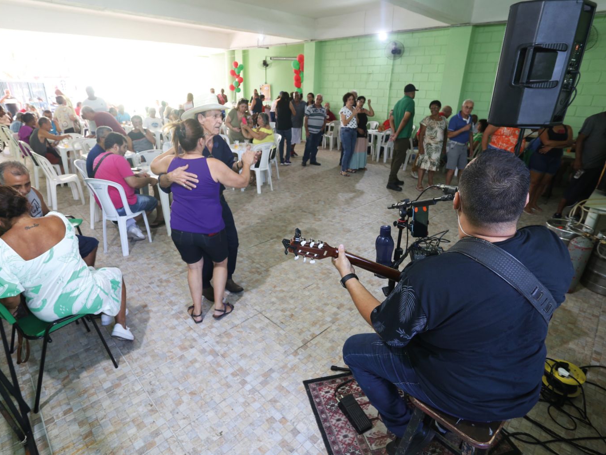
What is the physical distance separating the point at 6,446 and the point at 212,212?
1.52 meters

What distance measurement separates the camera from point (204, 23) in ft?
22.5

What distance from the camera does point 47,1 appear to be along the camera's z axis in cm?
510

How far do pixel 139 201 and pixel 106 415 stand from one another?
227cm

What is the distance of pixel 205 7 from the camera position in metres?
6.69

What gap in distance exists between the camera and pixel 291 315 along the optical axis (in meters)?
2.49

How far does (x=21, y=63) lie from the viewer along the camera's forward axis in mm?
12973

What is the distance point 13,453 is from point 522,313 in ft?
7.29

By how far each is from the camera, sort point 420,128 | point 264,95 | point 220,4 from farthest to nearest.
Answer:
point 264,95
point 220,4
point 420,128

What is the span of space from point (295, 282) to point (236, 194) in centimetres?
263

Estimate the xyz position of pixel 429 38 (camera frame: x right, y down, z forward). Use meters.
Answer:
(2.75, -4.12, 7.24)

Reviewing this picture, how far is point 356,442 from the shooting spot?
5.30 ft

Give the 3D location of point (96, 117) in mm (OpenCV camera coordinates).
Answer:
(-3185, -1693, 4951)

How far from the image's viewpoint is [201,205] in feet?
6.66

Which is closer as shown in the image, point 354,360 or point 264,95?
point 354,360

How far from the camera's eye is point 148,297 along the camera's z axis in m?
2.64

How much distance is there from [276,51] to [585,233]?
1040 centimetres

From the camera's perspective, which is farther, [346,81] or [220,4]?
[346,81]

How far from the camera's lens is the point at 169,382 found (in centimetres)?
190

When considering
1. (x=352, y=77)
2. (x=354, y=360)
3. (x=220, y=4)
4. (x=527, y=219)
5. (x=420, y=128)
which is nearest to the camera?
(x=354, y=360)

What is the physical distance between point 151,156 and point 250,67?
8901 millimetres

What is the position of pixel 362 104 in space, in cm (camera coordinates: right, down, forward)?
(112, -233, 624)

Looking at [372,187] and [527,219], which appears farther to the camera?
[372,187]
